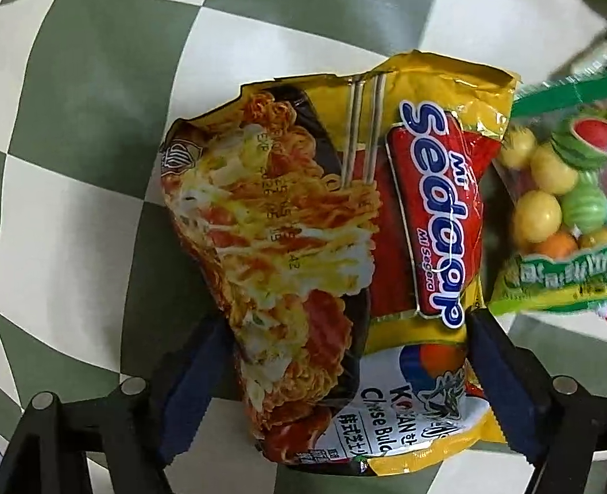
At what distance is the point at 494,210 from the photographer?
111mm

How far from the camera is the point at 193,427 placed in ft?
0.25

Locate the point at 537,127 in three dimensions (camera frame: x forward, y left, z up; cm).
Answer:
(9.8, -8.1, 4.0)

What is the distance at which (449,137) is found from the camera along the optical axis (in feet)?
0.26

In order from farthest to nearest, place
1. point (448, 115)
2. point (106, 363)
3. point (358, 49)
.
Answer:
point (106, 363) > point (358, 49) > point (448, 115)

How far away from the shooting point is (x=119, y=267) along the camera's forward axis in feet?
0.39

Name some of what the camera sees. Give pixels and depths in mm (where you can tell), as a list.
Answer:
- desk (57, 69)
- yellow instant-noodle packet (344, 229): 83 mm

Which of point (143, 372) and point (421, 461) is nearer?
point (421, 461)

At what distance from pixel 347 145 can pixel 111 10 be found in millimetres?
112

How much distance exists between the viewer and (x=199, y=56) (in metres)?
0.10

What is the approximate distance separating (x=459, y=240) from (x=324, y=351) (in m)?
0.04

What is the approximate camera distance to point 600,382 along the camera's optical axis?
11.9 centimetres

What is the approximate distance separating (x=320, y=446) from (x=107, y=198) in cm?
10.9

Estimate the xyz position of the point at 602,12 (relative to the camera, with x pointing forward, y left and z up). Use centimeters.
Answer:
(8.5, -12.7, 10.0)

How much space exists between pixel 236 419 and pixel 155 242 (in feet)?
0.24

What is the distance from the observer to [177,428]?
7.0 cm

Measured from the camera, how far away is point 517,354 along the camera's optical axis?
0.07 metres

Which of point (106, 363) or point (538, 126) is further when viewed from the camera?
point (106, 363)
